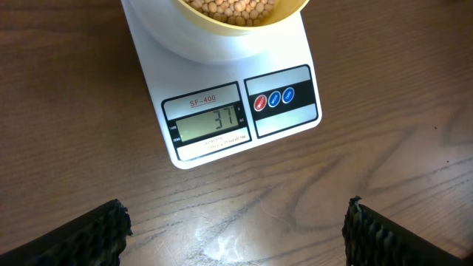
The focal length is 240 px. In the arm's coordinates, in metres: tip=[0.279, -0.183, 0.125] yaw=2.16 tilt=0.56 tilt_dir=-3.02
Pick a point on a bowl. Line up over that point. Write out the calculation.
Bowl: at (212, 24)
Spot straight below the gripper: (198, 173)
Offset right in the image ~ -0.002 m
Offset up in the image ~ 0.101 m
Image right, in the arm's axes = (cos(yaw), sin(yaw)) = (cos(2.16), sin(2.16)) = (-0.556, 0.831)
Image up, in the arm's axes = (-sin(yaw), cos(yaw)) = (-0.831, -0.556)
Move = offset right * image right + offset up * image up = -0.002 * (-0.556, 0.831) + 0.101 * (-0.831, -0.556) = (-0.083, -0.058) m
Goal = tip + move = (0.279, -0.183) + (-0.083, -0.058) = (0.196, -0.241) m
Distance to move = sqrt((-0.083)**2 + (-0.058)**2) = 0.101 m
Lined up already (within 0.02 m)? 0.101 >= 0.02, so no
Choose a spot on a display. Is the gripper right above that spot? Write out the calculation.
Display: at (217, 120)
Spot straight below the gripper: (198, 173)
Offset right in the image ~ 0.014 m
Offset up in the image ~ 0.048 m
Image right, in the arm's axes = (cos(yaw), sin(yaw)) = (cos(2.16), sin(2.16)) = (-0.556, 0.831)
Image up, in the arm's axes = (-sin(yaw), cos(yaw)) = (-0.831, -0.556)
Move = offset right * image right + offset up * image up = 0.014 * (-0.556, 0.831) + 0.048 * (-0.831, -0.556) = (-0.048, -0.015) m
Goal = tip + move = (0.279, -0.183) + (-0.048, -0.015) = (0.231, -0.198) m
Distance to move = sqrt((-0.048)**2 + (-0.015)**2) = 0.050 m
Lined up (within 0.02 m)? 0.050 >= 0.02, so no
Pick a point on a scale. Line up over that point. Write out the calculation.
Scale: at (232, 84)
Spot straight below the gripper: (198, 173)
Offset right in the image ~ 0.026 m
Offset up in the image ~ 0.080 m
Image right, in the arm's axes = (cos(yaw), sin(yaw)) = (cos(2.16), sin(2.16)) = (-0.556, 0.831)
Image up, in the arm's axes = (-sin(yaw), cos(yaw)) = (-0.831, -0.556)
Move = offset right * image right + offset up * image up = 0.026 * (-0.556, 0.831) + 0.080 * (-0.831, -0.556) = (-0.081, -0.023) m
Goal = tip + move = (0.279, -0.183) + (-0.081, -0.023) = (0.198, -0.206) m
Distance to move = sqrt((-0.081)**2 + (-0.023)**2) = 0.084 m
Lined up already (within 0.02 m)? 0.084 >= 0.02, so no
